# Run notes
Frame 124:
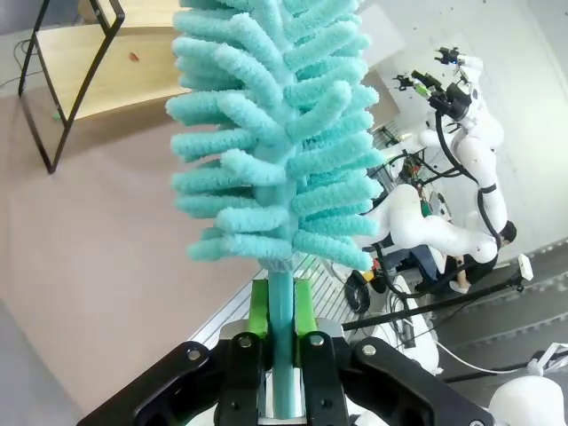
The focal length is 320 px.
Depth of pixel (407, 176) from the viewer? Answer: approx. 2.657 meters
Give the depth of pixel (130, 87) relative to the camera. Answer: approx. 0.535 meters
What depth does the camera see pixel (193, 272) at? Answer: approx. 0.734 meters
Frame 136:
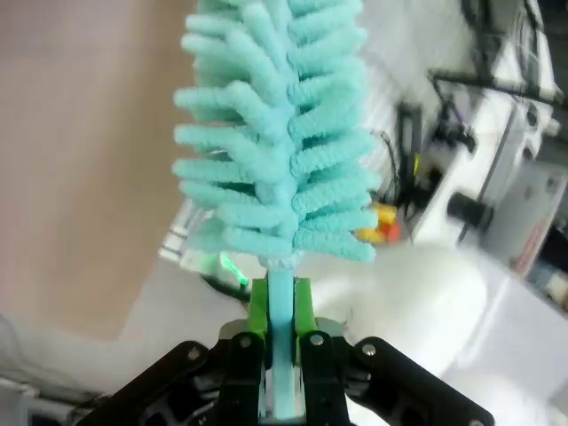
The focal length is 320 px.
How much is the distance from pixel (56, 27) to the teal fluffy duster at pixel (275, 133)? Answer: approx. 0.291 meters
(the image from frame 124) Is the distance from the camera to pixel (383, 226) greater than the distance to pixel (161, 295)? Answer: yes
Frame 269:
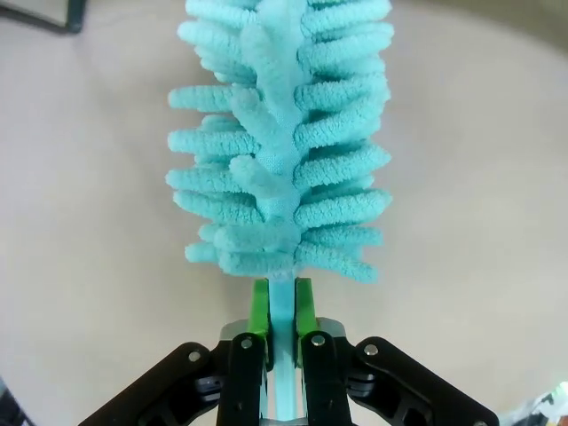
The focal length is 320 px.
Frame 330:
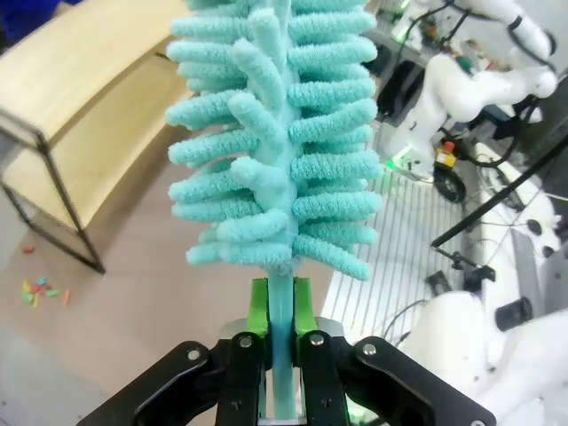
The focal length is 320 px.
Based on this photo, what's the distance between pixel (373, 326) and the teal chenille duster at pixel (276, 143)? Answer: approx. 0.817 meters
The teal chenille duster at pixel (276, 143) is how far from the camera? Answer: approx. 0.101 meters
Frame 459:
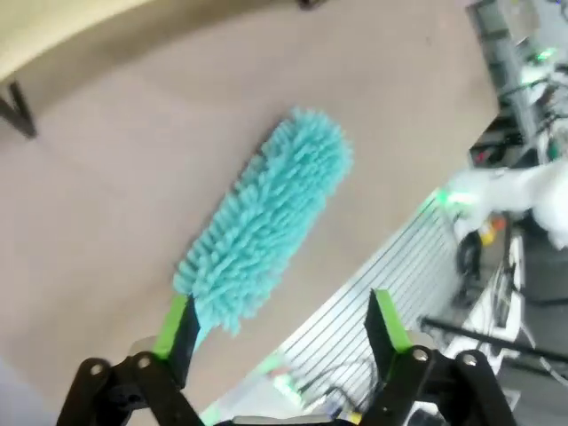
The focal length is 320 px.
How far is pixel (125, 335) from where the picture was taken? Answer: approx. 0.370 meters
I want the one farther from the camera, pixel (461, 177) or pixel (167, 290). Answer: pixel (461, 177)
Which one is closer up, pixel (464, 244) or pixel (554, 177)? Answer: pixel (554, 177)
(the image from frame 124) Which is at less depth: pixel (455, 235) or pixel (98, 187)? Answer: pixel (98, 187)
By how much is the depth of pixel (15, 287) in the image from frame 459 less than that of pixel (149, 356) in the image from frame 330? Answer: 0.235 meters
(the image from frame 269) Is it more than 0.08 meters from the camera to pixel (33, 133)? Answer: yes
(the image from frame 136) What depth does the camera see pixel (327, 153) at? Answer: approx. 0.107 meters
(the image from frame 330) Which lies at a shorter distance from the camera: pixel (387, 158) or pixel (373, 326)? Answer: pixel (373, 326)
